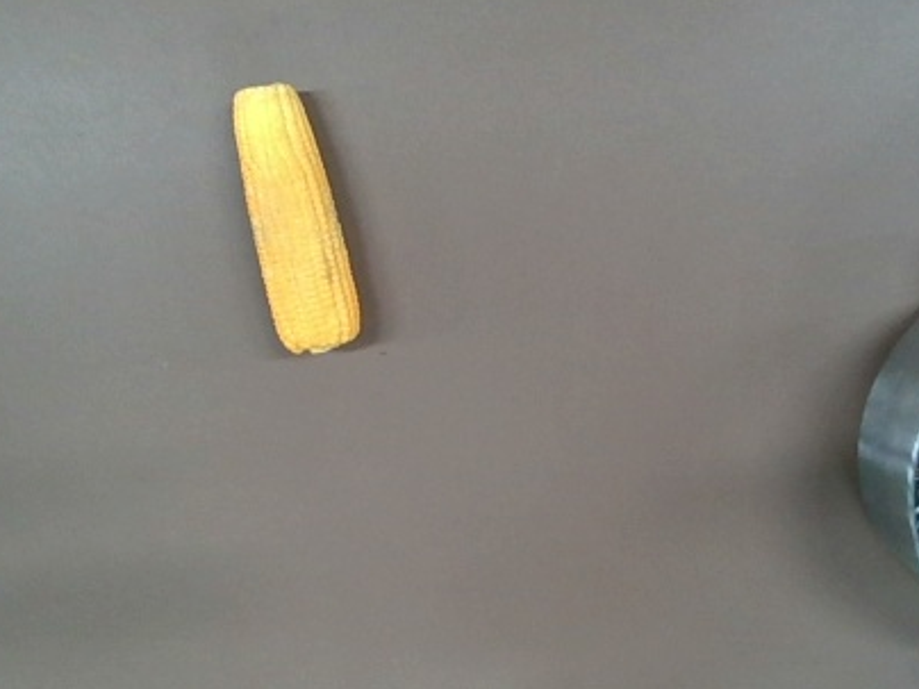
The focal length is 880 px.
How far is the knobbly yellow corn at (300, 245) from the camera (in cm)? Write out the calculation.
True size ≈ 15.3 cm
Edges: (261, 87), (326, 349)
Apparent size = sqrt((326 - 261)^2 + (349 - 87)^2) = 270 px
Depth = focal length * true size / apparent size = 880 * 15.3 / 270 = 49.9 cm
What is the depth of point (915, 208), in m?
0.533
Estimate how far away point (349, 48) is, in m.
0.516
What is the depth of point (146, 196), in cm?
54.0
